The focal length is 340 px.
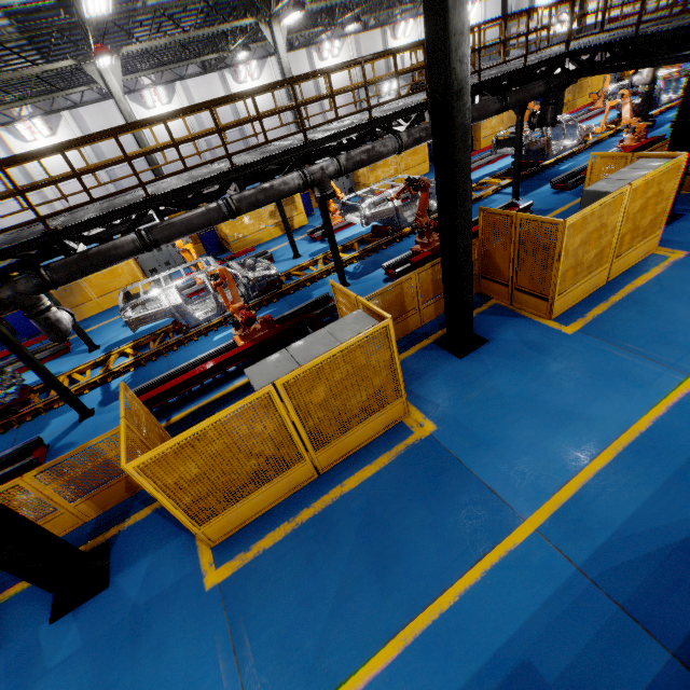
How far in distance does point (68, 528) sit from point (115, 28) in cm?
1937

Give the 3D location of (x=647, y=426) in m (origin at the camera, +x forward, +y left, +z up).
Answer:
(5.32, -4.66, -1.26)

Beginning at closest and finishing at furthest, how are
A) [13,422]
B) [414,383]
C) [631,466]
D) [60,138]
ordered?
1. [631,466]
2. [414,383]
3. [13,422]
4. [60,138]

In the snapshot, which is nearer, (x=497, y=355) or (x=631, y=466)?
(x=631, y=466)

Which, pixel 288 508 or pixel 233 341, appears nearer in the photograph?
pixel 288 508

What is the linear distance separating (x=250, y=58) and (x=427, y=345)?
32265mm

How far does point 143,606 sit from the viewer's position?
499 cm

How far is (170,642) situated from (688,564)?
643 centimetres

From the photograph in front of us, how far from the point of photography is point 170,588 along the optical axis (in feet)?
16.8

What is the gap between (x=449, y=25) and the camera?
4398mm

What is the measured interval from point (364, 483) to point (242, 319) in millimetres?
5071

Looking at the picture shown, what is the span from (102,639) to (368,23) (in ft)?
140

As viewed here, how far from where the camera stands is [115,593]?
5230 millimetres

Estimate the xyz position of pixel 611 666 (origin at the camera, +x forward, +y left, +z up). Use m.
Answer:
(3.49, -2.70, -3.26)

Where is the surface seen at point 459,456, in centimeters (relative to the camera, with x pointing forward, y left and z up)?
(566, -188, -183)

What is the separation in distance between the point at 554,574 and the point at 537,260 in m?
5.70

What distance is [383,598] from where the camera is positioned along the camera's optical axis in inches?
173

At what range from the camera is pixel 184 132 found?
28.0 meters

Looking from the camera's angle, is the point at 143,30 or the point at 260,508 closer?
the point at 260,508

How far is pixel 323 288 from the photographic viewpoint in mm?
11469

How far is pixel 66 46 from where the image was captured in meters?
15.4

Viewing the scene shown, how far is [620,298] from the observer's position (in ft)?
25.3

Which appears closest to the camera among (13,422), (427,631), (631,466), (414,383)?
(427,631)
